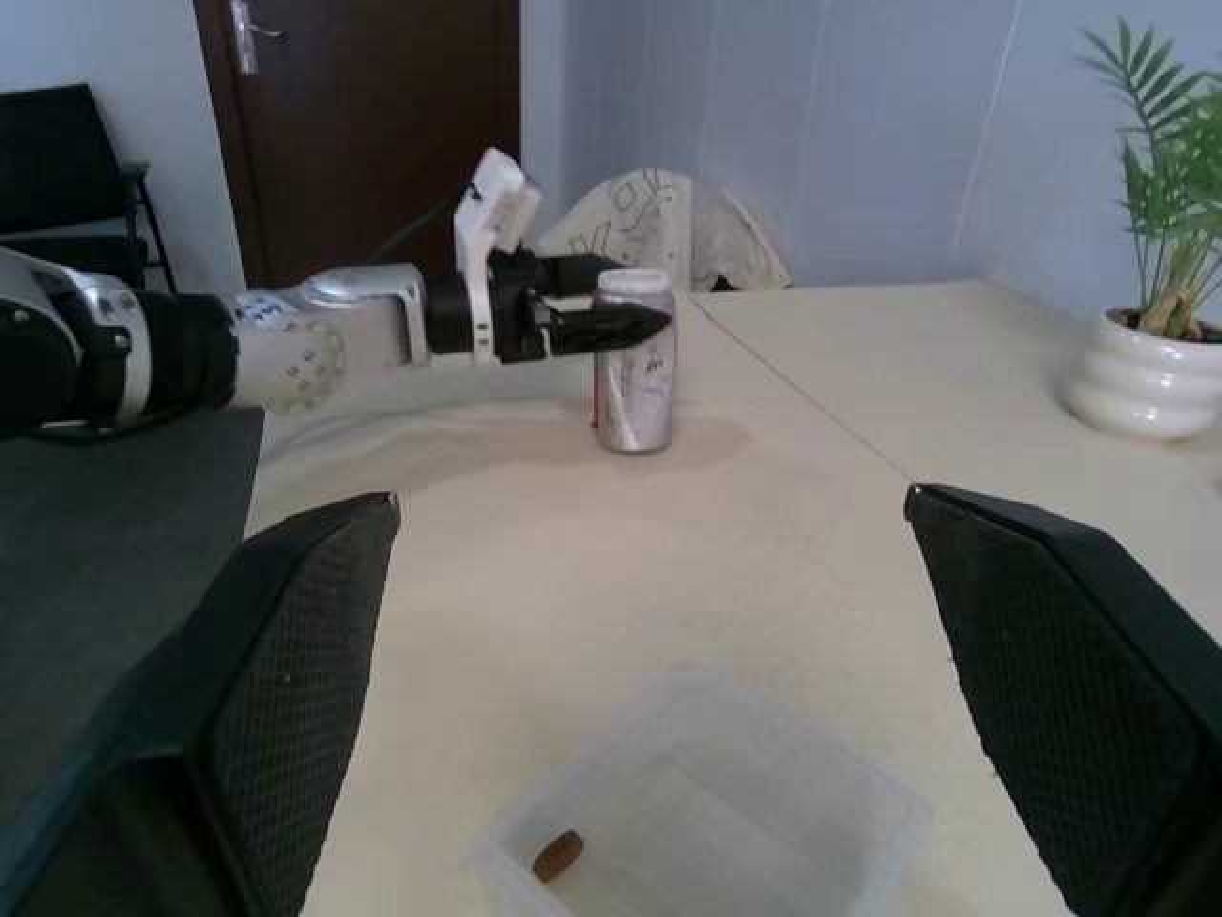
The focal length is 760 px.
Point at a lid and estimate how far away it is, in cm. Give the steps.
Position in the image: (638, 281)
Edge pixels: (598, 282), (671, 282)
Apparent span = 671 - 598 = 73 px
Real span ≈ 4.3 cm
Depth = focal length · real span / apparent span = 760 · 4.3 / 73 = 44.8 cm
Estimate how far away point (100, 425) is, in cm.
33.8
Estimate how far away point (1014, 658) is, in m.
0.078
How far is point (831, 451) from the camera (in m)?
0.512
